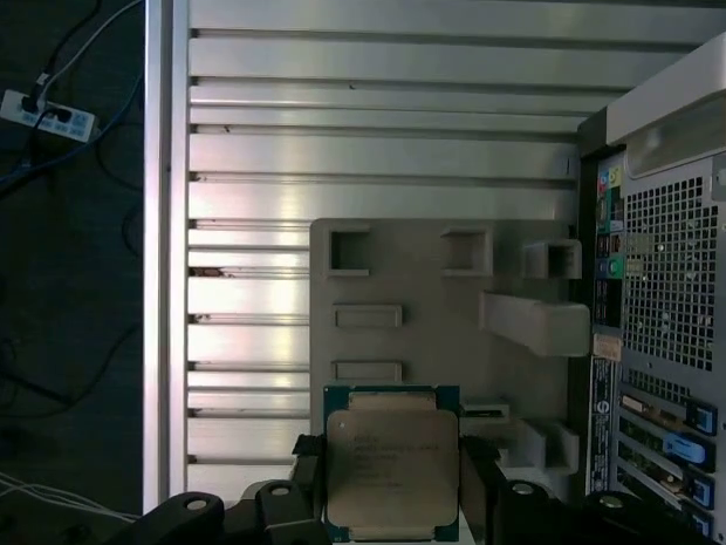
- farther object (the grey plastic tray at (436, 284) | the cpu at (391, 469)): grey plastic tray
- depth to the spot at (120, 314) (centimetres): 117.4
- the spot at (81, 271) range from camera (centimetres): 116.9
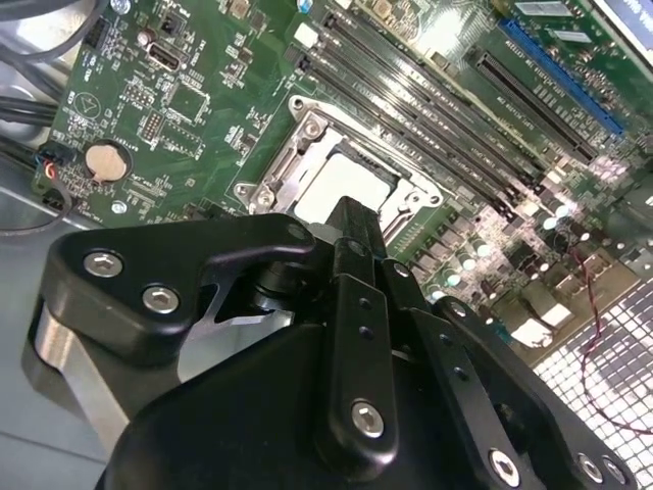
- farther object (the spot at (434, 243) | the spot at (219, 68)): spot at (434, 243)
- depth to the pale square at (346, 185) (centimetres): 22.0
- the spot at (596, 221) range from camera (centimetres): 25.1
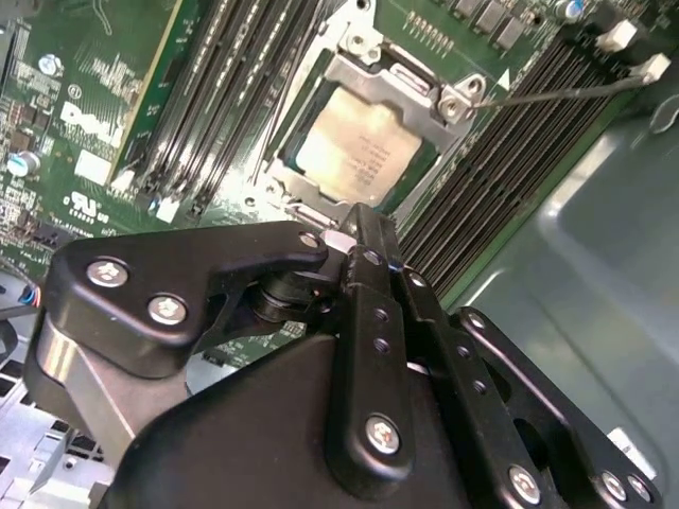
- depth to the small square metal-topped cpu at (355, 158) (centimetres): 18.1
- the spot at (369, 58) range from camera (centimetres): 16.7
